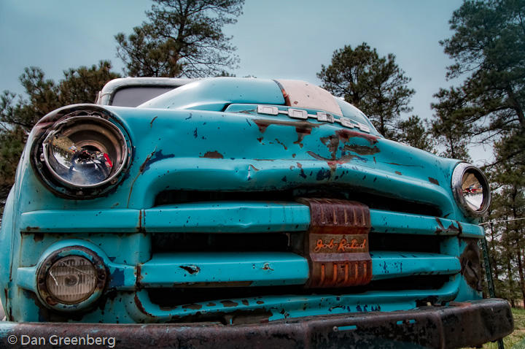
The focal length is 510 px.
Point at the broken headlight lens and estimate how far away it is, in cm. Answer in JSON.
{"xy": [84, 152], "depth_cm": 106.1}
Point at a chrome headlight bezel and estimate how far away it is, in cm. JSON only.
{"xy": [86, 129], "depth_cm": 107.8}
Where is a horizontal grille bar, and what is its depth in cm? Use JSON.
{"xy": [227, 220], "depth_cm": 108.3}
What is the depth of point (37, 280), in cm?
97.0
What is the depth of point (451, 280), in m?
1.403
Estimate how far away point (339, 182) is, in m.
1.205
